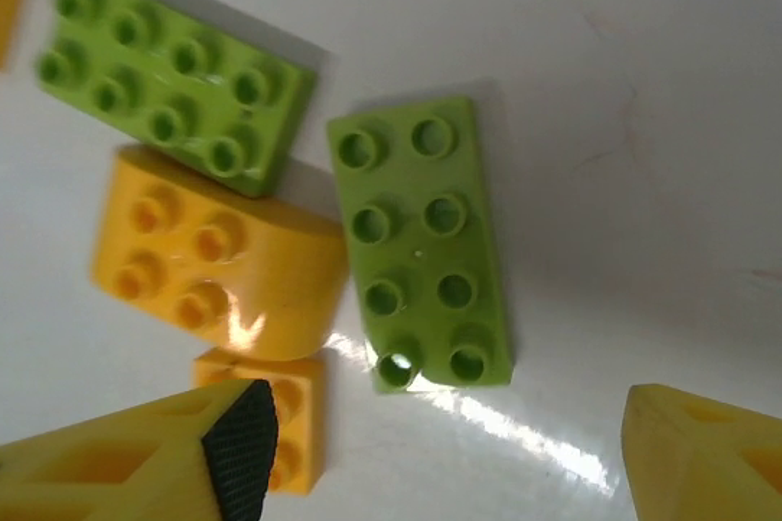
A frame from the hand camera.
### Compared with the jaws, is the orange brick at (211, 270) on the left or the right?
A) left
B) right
A

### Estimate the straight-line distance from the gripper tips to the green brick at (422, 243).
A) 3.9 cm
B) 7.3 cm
A

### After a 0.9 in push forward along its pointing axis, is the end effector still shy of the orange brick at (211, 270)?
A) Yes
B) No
A

